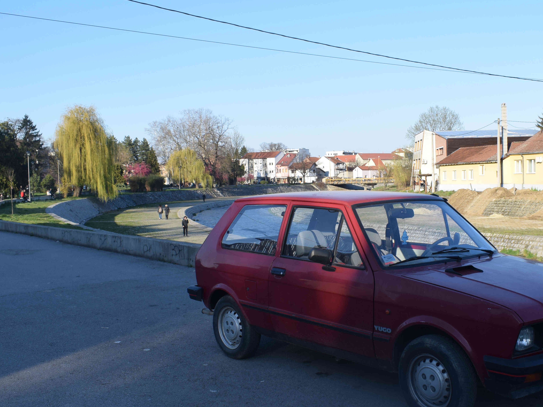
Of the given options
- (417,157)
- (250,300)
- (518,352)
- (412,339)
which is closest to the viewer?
(518,352)

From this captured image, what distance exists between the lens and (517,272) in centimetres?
415

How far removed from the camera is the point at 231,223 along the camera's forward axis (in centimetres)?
607

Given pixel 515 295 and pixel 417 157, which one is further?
pixel 417 157

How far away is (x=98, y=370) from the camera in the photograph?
221 inches

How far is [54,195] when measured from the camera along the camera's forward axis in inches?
3056

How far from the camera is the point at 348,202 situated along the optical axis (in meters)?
4.78

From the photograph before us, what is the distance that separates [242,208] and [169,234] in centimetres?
3215

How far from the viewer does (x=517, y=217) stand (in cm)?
3659

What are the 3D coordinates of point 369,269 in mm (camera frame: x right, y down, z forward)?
(825, 556, 4380)

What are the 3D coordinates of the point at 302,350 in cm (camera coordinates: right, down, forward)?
(36, 168, 600)

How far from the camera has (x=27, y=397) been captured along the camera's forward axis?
4967 millimetres

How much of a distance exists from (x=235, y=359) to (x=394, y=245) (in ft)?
7.52

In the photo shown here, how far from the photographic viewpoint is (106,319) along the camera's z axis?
25.3 feet

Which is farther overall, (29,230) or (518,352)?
(29,230)

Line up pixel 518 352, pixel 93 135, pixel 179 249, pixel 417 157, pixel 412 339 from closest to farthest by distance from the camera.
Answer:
pixel 518 352, pixel 412 339, pixel 179 249, pixel 93 135, pixel 417 157

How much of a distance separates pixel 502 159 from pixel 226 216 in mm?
49968

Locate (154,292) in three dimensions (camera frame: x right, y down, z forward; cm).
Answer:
(-204, 158, 959)

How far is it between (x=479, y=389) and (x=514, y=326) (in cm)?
118

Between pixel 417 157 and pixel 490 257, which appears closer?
pixel 490 257

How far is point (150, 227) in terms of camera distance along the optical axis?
43.5 meters

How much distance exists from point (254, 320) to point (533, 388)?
2.81 metres

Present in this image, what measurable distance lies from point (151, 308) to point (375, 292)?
498 cm
